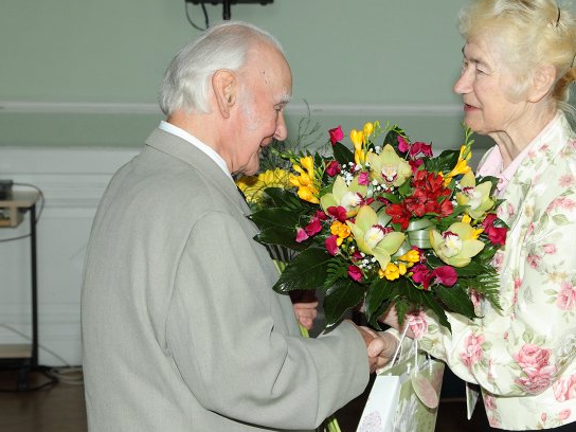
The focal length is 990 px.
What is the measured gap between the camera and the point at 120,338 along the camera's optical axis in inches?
67.8

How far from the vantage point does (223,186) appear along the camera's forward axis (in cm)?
178

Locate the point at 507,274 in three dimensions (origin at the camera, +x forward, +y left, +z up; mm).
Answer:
(1949, -437, -117)

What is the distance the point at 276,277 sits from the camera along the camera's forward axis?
6.05ft

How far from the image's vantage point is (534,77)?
2.05 m

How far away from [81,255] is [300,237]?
3.98m

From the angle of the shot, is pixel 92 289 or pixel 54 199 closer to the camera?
pixel 92 289

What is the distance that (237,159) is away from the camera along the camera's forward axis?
187 centimetres

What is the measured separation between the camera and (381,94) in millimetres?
5679

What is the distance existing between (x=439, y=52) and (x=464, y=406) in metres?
2.02

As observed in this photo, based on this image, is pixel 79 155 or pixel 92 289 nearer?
pixel 92 289

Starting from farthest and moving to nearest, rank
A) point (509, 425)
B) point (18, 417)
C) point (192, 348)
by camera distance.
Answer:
point (18, 417), point (509, 425), point (192, 348)

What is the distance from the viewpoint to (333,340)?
72.2 inches

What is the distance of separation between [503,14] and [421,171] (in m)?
0.43

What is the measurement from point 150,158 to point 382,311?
530 mm

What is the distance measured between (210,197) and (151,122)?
13.1 ft

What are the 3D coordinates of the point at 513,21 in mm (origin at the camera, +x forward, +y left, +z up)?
(2026, -464, 401)

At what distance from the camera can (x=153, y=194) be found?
5.59 ft

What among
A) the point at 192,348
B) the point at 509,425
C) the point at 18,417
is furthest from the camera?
the point at 18,417

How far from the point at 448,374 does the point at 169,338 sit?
311 cm

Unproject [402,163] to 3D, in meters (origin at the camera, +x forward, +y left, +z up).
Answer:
(1.83, -0.21, 0.10)

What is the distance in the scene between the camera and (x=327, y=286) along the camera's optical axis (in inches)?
73.2

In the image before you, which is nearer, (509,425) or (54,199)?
(509,425)
